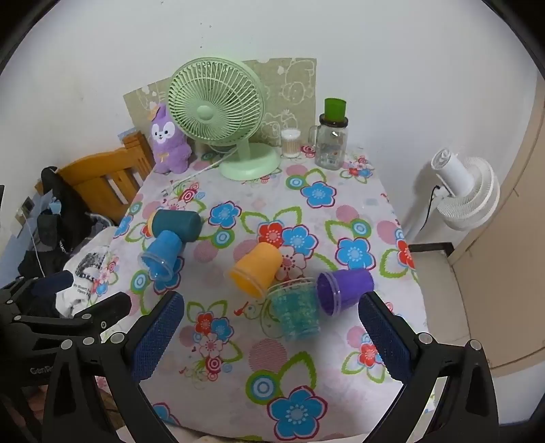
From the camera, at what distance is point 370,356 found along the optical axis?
0.260 metres

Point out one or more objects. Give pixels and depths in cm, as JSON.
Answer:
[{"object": "dark teal container", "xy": [176, 224], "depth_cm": 39.0}]

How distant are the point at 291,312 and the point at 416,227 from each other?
72.6 centimetres

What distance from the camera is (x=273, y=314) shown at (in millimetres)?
322

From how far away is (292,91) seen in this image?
48.9 cm

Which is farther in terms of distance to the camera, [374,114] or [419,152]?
[419,152]

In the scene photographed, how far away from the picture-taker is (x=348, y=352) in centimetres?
27.1

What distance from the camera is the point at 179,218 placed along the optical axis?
39.7 centimetres

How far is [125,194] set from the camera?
0.746 metres

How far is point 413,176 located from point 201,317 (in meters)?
0.862

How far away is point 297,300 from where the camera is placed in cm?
27.1

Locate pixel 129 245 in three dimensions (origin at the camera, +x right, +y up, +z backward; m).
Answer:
(-0.351, -0.031, -0.434)

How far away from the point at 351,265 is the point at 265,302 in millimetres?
169

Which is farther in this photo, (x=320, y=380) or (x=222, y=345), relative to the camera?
(x=222, y=345)

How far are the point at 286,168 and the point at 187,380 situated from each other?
53.9 centimetres

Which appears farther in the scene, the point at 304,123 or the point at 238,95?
the point at 304,123

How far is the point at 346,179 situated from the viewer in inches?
19.98

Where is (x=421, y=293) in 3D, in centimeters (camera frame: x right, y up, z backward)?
(28.2, -11.4, -30.7)
